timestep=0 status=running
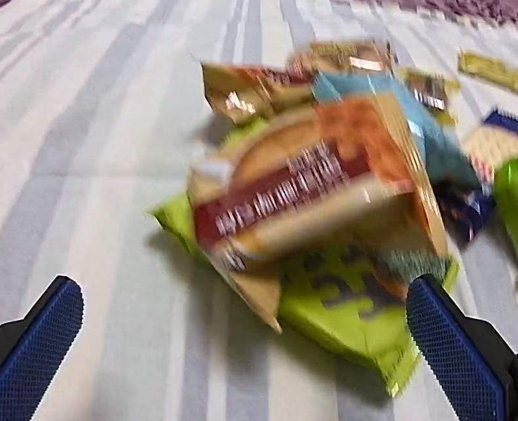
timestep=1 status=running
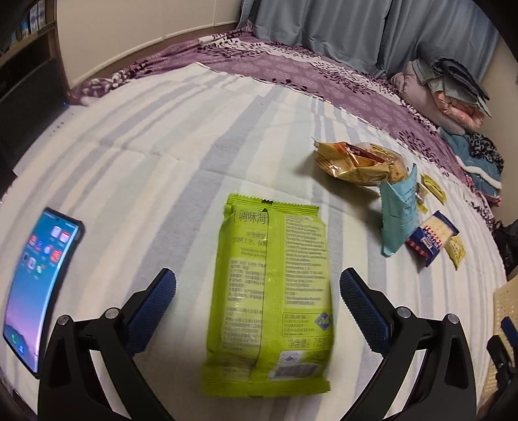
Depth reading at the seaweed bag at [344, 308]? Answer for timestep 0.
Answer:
6.3 inches
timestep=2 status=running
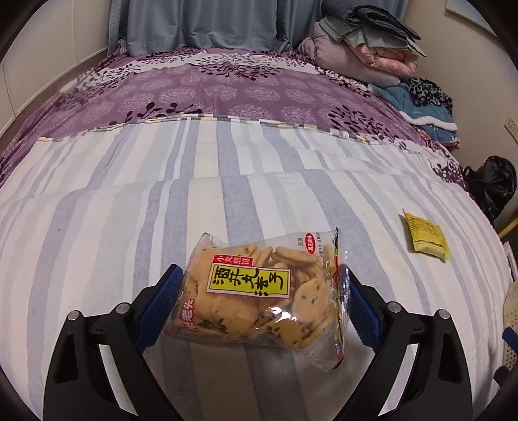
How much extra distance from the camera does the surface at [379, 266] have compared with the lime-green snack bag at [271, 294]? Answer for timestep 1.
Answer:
2.3 inches
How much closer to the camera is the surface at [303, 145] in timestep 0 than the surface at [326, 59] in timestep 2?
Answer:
24.8 inches
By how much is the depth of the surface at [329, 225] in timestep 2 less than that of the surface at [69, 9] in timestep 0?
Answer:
14.5 inches
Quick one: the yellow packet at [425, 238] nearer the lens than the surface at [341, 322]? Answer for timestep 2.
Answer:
nope
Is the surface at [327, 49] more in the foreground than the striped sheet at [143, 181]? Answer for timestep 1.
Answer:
nope
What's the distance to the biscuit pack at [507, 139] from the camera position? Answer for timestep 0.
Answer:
9.6 inches
